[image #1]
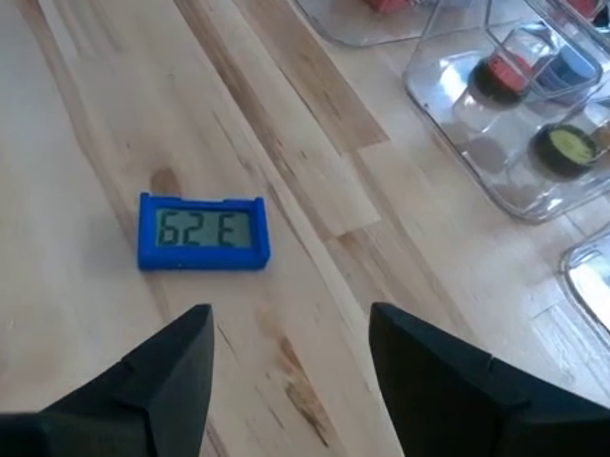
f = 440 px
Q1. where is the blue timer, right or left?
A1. left

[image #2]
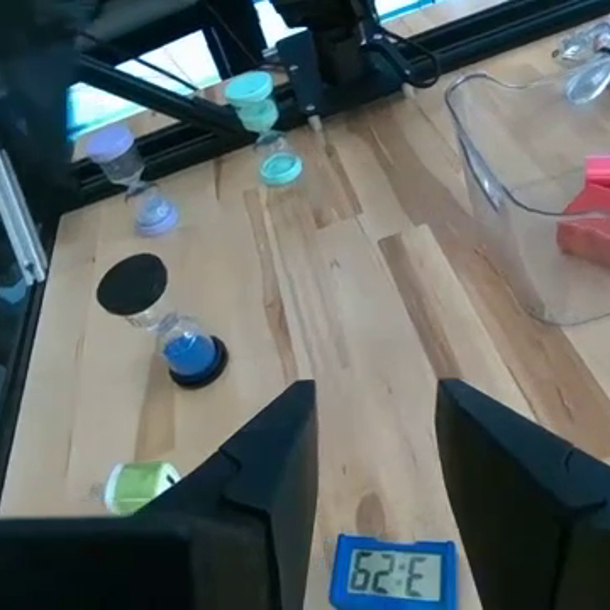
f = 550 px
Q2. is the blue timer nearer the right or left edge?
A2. right

